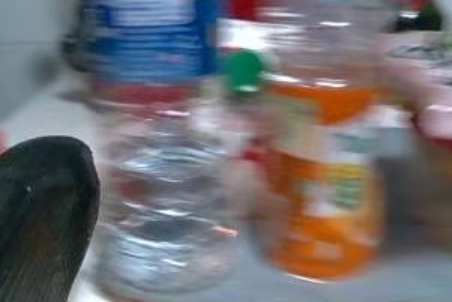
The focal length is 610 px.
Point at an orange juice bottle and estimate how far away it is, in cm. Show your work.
Position in the image: (325, 209)
Edges: (266, 80), (376, 80)
Span in the image = 376 - 266 = 110 px
True span ≈ 4.9 cm
Depth = focal length * true span / span in the image = 610 * 4.9 / 110 = 27.2 cm
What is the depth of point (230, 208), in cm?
30.9
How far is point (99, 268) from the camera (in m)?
0.290
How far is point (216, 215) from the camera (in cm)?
29.7
